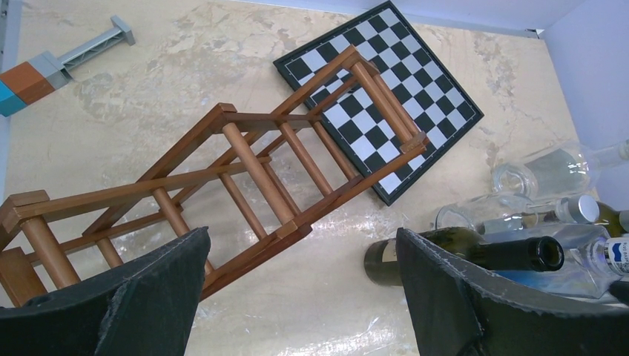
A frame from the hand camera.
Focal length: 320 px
depth excess of the point at [53, 55] over the point at [245, 123]: 6.8in
the point at [395, 314] compared to the point at [515, 277], nearer: The point at [515, 277]
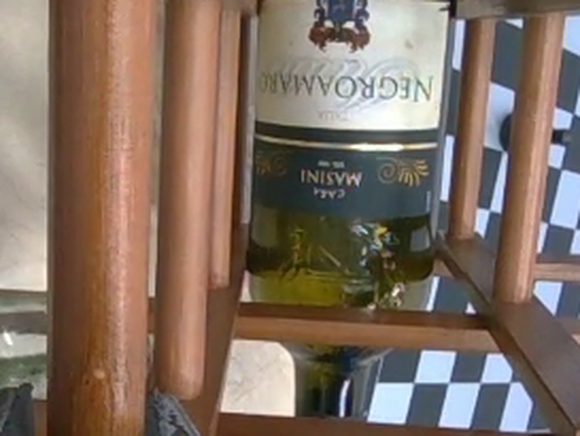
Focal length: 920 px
the point at [374, 79] compared to the point at [198, 77], nearer: The point at [198, 77]
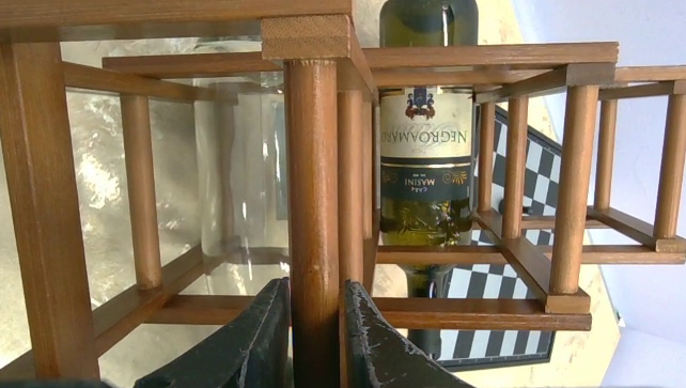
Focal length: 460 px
the point at [649, 103] compared to the point at [301, 218], nearer: The point at [301, 218]
